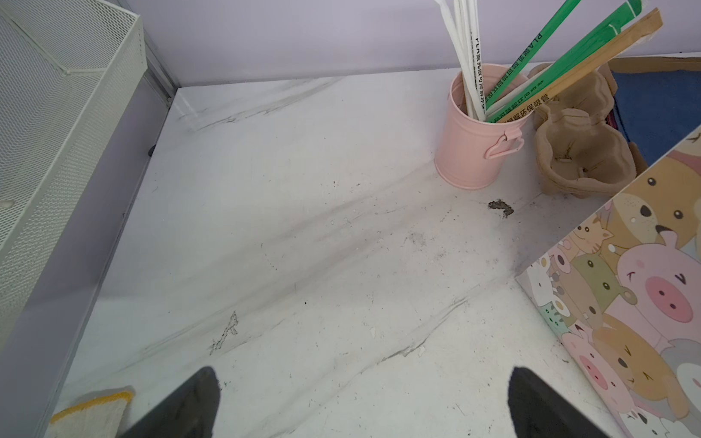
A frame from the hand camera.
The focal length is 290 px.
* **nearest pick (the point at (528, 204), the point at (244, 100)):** The point at (528, 204).
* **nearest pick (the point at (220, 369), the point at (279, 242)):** The point at (220, 369).
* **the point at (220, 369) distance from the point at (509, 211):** 15 inches.
